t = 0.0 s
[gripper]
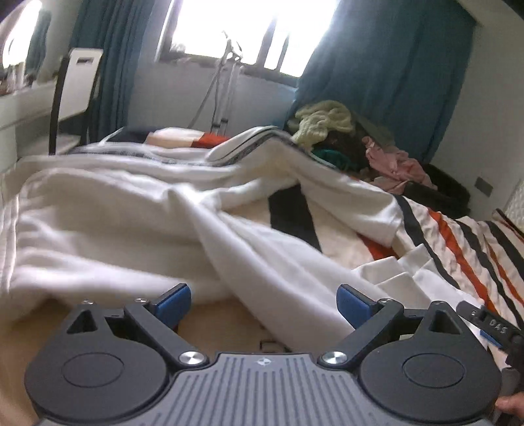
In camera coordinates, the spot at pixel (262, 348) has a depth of 0.24 metres.
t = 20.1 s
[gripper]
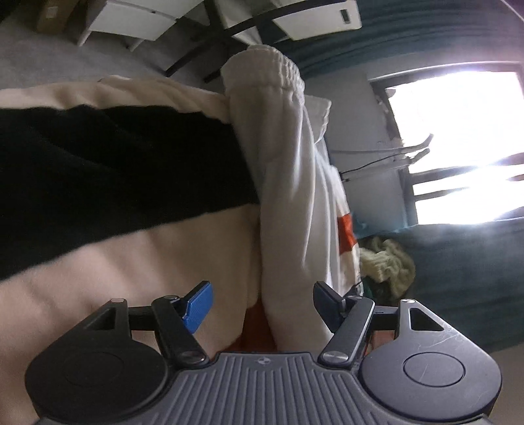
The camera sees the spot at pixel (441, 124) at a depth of 1.35 metres.
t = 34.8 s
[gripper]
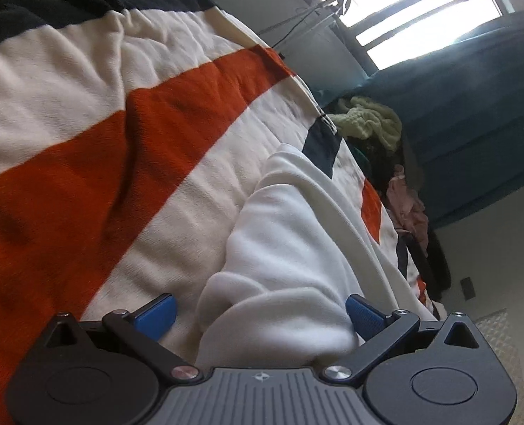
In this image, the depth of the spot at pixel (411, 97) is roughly 1.36 metres.
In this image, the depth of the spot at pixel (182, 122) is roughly 0.22 metres.
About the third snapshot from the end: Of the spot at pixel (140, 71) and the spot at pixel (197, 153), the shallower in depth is the spot at pixel (197, 153).
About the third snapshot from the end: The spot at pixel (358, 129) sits 1.49 metres from the camera.
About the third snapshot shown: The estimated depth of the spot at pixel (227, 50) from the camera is 0.37 metres.
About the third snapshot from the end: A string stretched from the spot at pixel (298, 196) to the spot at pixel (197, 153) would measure 0.25 metres.
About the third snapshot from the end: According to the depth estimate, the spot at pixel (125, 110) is 1.45 metres from the camera.
